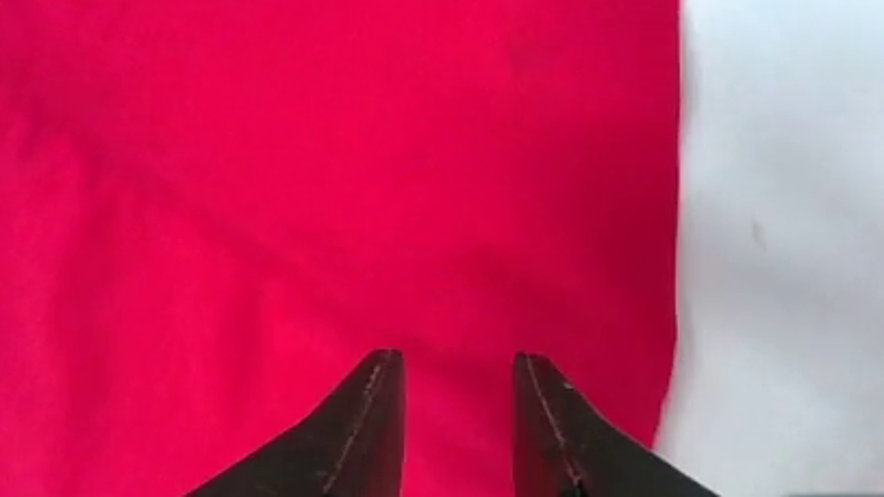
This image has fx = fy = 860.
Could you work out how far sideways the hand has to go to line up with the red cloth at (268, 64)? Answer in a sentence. Compared with the fingertips, the red cloth at (268, 64) sits off to the side by 5 cm left.
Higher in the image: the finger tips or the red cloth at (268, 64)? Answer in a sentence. In the image, the red cloth at (268, 64) appears higher than the finger tips.
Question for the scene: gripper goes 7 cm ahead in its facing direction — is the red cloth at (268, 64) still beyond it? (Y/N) Y
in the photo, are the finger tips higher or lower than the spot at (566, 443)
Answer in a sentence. The finger tips are higher in the photo.
